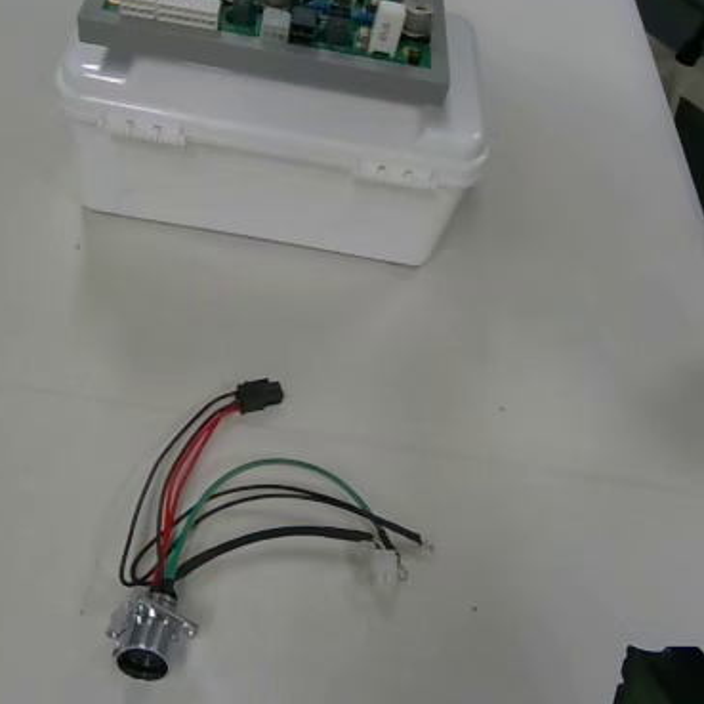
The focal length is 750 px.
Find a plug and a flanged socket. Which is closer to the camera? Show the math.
Plug: at (258, 395), depth ≈ 42.4 cm
Flanged socket: at (145, 634), depth ≈ 32.7 cm
Compare the depths: 32.7 < 42.4
Closer: flanged socket
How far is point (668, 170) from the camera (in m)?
0.633
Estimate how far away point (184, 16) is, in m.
0.386
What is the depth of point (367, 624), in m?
0.372
